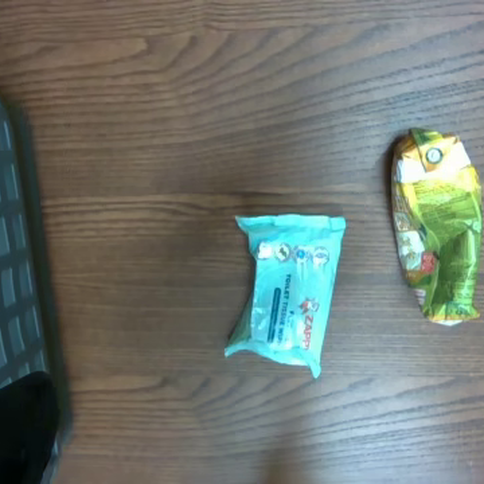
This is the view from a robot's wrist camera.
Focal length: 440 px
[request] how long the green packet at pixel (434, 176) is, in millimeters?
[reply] around 129 millimeters
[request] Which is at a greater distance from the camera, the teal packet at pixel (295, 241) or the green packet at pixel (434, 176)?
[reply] the teal packet
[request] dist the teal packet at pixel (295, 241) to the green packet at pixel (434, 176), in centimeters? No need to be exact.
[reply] around 11 centimeters
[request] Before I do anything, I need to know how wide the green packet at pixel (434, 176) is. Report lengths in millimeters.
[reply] around 63 millimeters
